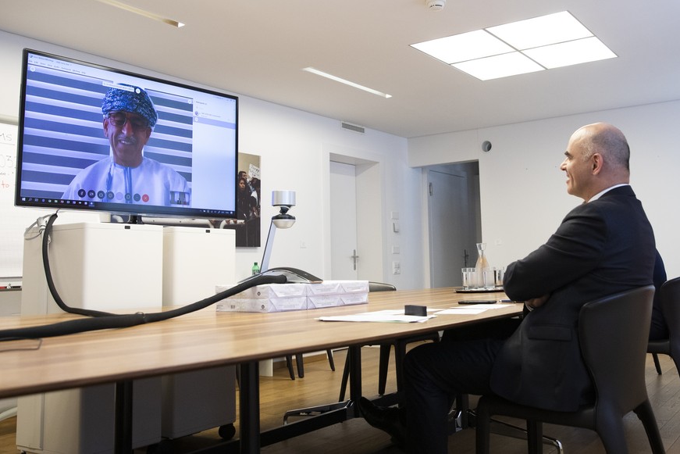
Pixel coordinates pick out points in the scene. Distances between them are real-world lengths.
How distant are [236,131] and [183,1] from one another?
185 cm

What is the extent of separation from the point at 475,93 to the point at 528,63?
2.88 ft

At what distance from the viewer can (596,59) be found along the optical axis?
4.91m

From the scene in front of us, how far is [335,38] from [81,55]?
6.49ft

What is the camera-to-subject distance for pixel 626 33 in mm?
4339

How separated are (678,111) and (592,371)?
587 cm

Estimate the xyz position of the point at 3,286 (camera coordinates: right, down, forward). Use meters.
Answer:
(-2.17, 0.38, 3.77)

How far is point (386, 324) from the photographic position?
1299mm

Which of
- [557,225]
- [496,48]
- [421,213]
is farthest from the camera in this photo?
[421,213]

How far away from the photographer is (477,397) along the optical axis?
397 cm

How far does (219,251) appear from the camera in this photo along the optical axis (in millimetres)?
2557

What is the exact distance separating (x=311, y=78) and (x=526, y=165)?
126 inches

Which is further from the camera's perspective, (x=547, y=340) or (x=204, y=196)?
(x=204, y=196)

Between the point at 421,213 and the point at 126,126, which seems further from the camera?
the point at 421,213

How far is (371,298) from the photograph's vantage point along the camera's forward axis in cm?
235

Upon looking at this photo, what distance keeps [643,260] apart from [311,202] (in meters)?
4.87

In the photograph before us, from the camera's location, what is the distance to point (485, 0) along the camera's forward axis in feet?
12.2

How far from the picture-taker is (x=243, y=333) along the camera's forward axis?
3.77ft

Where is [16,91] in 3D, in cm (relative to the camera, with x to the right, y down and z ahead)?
(-223, -93, 403)

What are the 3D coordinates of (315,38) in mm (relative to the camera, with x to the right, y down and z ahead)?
(-177, -1379, 4284)

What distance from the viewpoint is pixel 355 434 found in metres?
2.93

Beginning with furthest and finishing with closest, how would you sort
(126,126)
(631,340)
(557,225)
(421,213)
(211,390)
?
(421,213), (557,225), (211,390), (126,126), (631,340)
